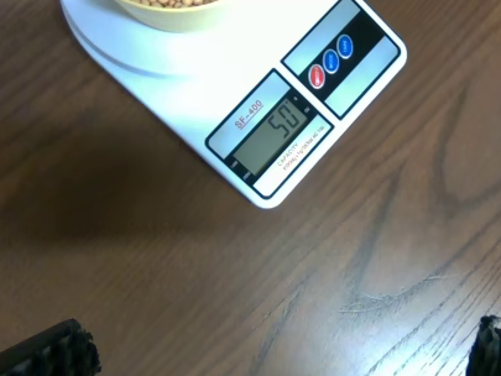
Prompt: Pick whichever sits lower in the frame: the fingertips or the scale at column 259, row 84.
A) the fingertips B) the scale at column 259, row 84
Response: A

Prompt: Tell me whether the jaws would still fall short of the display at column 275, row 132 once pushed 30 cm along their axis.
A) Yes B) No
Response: B

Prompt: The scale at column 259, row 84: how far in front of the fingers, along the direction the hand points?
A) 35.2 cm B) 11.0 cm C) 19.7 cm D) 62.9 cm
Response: C

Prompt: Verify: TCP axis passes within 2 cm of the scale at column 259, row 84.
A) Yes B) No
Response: B

